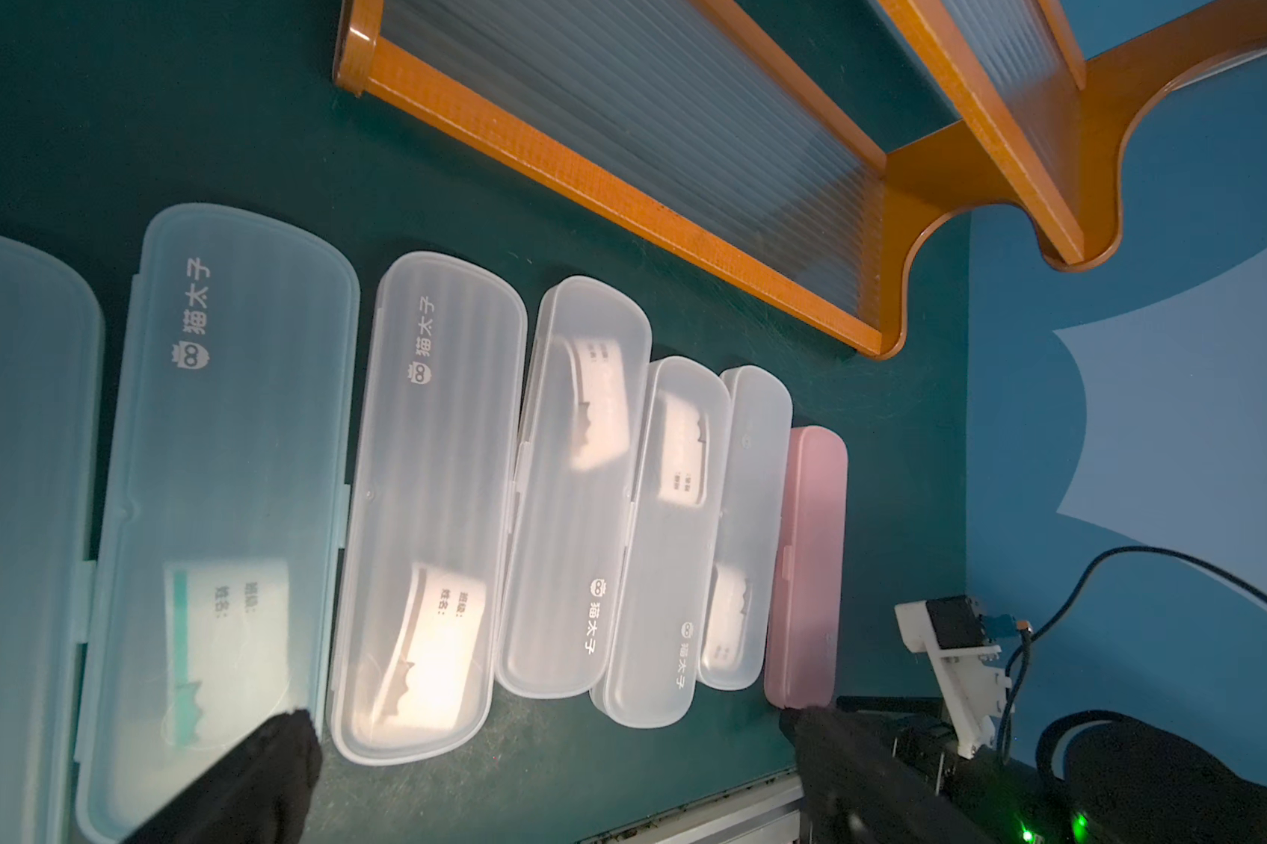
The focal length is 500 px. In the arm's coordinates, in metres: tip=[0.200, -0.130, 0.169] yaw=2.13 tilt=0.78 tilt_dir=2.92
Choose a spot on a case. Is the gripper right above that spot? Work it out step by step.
Case: at (595, 334)
Where the gripper would land: (366, 565)
Gap right in the picture ≈ 0.122 m
Gap up in the picture ≈ 0.106 m
Picture right, in the arm's axes = (cos(yaw), sin(yaw)) = (cos(2.13), sin(2.13)) = (-0.531, 0.848)
Picture up, in the arm's axes = (-sin(yaw), cos(yaw)) = (-0.848, -0.531)
Move = gap right × picture right + gap up × picture up = 0.122 × (-0.531, 0.848) + 0.106 × (-0.848, -0.531) = (-0.155, 0.047) m
Target = tip + move = (0.200, -0.130) + (-0.155, 0.047) = (0.045, -0.083) m
Length of the move = √((-0.155)² + 0.047²) = 0.162 m
Lined up (within 0.02 m)? 0.162 ≥ 0.02, so no
